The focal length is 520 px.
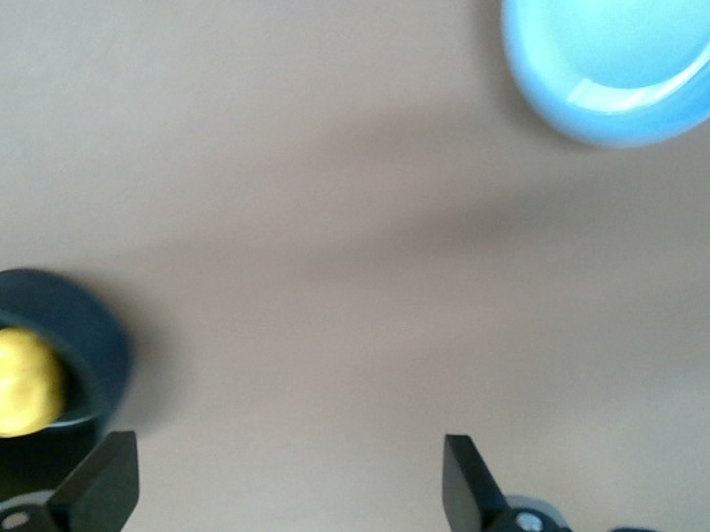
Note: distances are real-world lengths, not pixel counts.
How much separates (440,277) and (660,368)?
0.224 metres

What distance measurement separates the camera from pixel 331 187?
0.398 m

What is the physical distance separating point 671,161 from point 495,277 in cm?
16.0

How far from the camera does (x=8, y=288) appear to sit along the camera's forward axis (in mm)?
373

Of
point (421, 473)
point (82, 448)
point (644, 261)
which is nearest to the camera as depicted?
point (82, 448)

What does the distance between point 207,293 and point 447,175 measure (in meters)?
0.213

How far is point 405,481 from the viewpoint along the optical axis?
0.502m

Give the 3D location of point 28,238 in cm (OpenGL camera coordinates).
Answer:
(-25.8, 2.2, -39.6)

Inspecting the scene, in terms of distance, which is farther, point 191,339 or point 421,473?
point 421,473

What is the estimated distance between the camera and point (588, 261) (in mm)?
435

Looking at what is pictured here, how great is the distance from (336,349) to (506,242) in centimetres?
16.6

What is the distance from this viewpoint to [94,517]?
119 mm

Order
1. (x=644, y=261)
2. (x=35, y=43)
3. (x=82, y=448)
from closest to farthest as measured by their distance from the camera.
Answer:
(x=35, y=43), (x=82, y=448), (x=644, y=261)

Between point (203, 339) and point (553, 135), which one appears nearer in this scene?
point (553, 135)

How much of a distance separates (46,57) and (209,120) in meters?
0.120

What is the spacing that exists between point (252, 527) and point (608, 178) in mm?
452

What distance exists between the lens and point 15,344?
35.6 centimetres

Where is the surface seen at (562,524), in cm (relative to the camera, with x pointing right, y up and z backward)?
(20.8, -26.0, -53.4)

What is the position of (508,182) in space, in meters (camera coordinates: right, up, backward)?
(0.118, 0.065, -0.407)

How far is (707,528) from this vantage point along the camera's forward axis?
550 millimetres

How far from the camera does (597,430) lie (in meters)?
0.496

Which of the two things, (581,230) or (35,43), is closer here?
(35,43)

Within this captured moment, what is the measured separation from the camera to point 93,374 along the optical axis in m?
0.351
